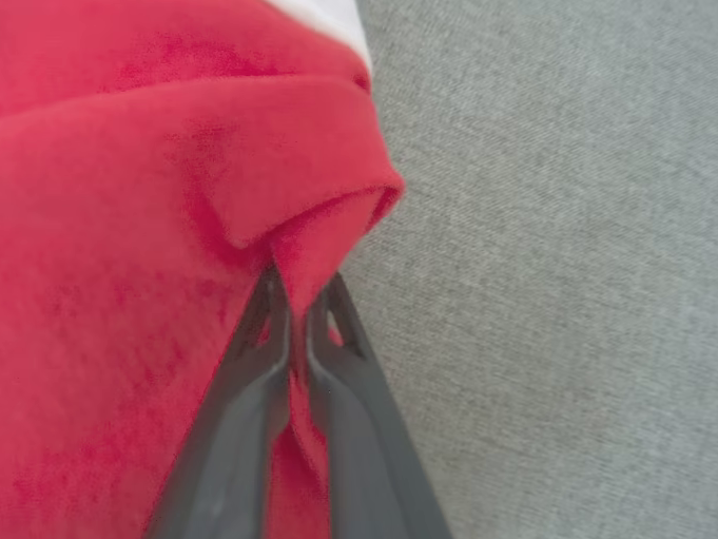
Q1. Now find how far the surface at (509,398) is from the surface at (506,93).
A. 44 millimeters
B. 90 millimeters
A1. B

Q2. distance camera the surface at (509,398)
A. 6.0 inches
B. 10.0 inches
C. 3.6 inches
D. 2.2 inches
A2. A

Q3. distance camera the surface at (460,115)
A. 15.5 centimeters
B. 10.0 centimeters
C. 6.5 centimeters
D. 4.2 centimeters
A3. A

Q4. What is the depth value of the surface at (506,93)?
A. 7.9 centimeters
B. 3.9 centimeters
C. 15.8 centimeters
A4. C

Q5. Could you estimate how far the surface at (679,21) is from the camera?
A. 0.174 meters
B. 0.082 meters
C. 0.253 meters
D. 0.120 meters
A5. A

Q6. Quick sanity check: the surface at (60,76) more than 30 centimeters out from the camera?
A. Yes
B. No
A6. B

